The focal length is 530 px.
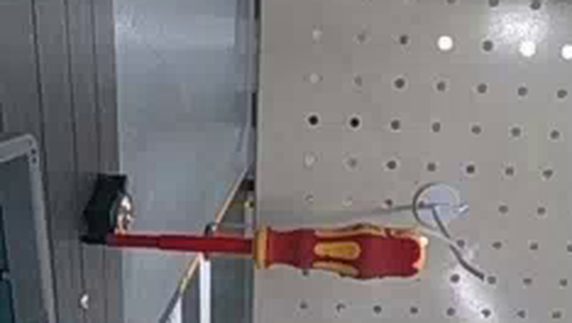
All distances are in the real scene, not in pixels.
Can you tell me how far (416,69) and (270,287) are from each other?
0.639 ft

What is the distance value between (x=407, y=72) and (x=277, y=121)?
0.315 feet

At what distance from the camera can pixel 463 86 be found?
36.4 cm

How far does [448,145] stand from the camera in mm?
374

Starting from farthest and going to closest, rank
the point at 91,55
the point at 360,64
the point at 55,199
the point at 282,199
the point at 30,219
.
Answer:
1. the point at 91,55
2. the point at 55,199
3. the point at 282,199
4. the point at 360,64
5. the point at 30,219

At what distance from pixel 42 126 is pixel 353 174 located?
42.3cm

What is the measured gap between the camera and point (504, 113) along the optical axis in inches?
14.45

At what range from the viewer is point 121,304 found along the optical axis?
0.94 m

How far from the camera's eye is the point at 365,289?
40.4 centimetres

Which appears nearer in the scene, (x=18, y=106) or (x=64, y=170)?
(x=18, y=106)

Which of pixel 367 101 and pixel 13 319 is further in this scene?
pixel 367 101

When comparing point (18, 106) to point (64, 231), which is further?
point (64, 231)

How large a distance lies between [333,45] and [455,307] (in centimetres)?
22.2

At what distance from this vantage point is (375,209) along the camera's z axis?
388 mm

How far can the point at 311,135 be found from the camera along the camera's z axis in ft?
1.24

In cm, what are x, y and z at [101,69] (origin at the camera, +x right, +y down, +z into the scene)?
(-26.7, -13.3, 80.1)

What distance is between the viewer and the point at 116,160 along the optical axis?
0.88m

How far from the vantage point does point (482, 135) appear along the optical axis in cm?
37.2

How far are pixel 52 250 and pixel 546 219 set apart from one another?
576 mm

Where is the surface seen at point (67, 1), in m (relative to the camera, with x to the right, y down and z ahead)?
(-0.269, -0.198, 0.686)

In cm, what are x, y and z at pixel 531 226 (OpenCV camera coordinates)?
(18.6, 4.9, 38.5)

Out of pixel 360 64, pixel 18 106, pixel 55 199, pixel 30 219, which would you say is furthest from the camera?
pixel 55 199

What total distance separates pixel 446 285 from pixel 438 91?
15.0 cm
